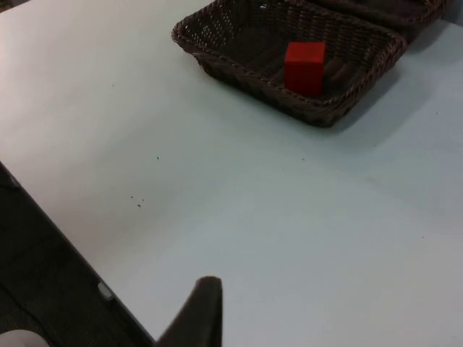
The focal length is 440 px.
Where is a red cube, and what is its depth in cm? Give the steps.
Position in the image: (304, 58)
Edge pixels: (284, 66), (323, 69)
Span in the image = √((323 - 284)² + (69 - 66)²) = 39 px
True span ≈ 4.8 cm
Depth = focal length × true span / span in the image = 440 × 4.8 / 39 = 54.2 cm
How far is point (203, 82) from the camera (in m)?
0.654
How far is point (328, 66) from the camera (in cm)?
63.8
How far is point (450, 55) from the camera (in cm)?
66.0
